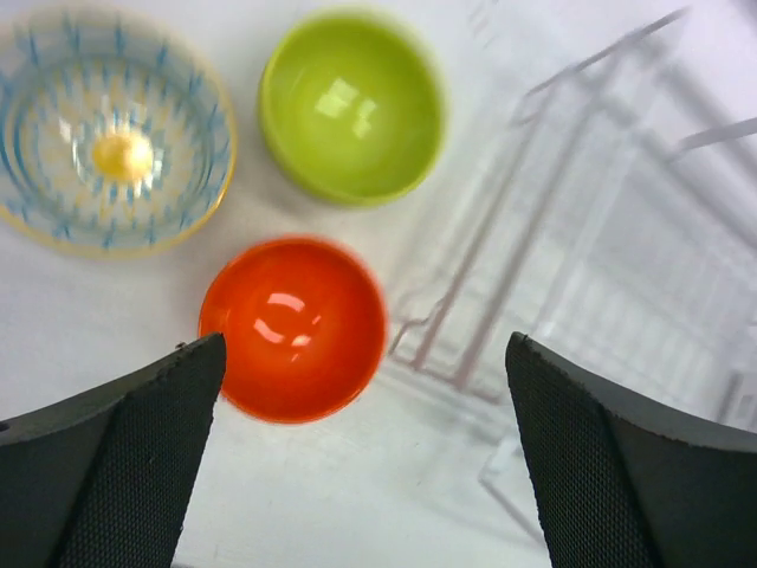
Operator: How far does the blue-patterned bowl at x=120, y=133 sit from the gripper fingertips in inches?
Robot: ~8.5 inches.
